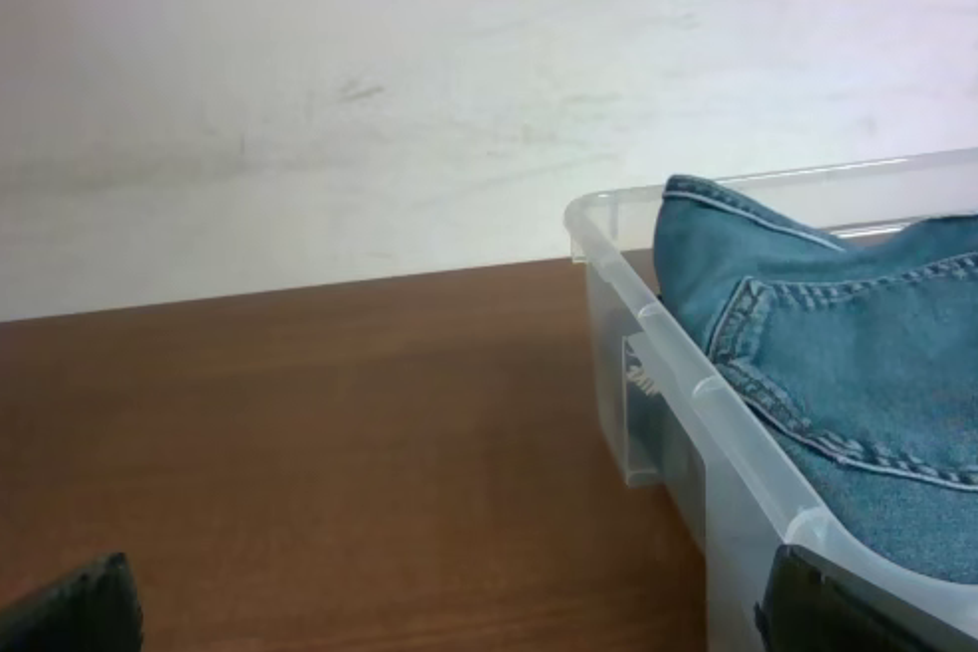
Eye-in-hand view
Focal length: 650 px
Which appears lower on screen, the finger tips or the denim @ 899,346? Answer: the finger tips
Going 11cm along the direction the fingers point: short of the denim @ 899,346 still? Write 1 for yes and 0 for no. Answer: 1
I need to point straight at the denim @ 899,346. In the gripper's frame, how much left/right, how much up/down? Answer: right by 18cm; down by 4cm
